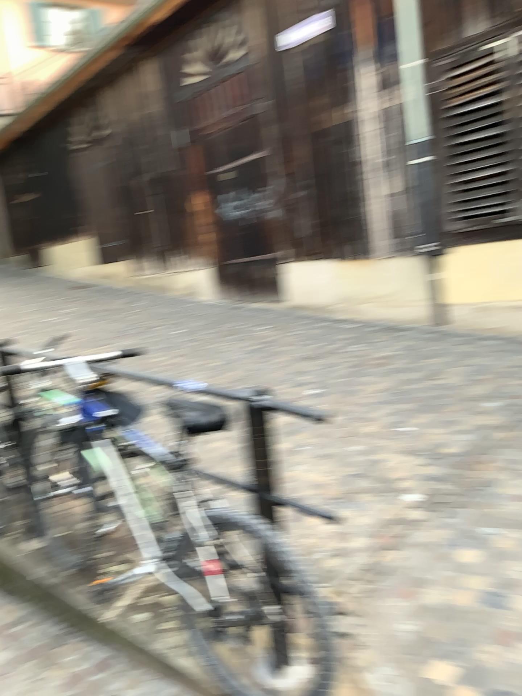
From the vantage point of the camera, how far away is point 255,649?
6.31ft

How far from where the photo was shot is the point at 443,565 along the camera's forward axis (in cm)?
244

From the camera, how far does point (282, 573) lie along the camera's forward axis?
1.89 metres

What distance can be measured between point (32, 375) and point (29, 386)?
0.17 ft

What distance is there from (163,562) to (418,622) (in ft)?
3.16

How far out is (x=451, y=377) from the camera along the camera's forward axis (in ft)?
15.8

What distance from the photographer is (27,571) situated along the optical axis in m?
2.70

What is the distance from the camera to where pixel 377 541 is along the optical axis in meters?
2.66

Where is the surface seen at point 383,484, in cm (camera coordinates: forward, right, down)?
(316, 66, 75)

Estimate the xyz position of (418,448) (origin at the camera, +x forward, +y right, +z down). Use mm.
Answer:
(3539, 954, 625)

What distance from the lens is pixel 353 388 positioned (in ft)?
15.6

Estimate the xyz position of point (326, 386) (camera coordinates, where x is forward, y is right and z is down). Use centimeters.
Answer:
(489, 54, 34)

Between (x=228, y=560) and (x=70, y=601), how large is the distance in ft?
2.64

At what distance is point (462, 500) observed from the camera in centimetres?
291

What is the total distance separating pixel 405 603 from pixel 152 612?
3.16ft

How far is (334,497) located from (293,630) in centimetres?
118

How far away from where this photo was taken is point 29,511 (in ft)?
9.20
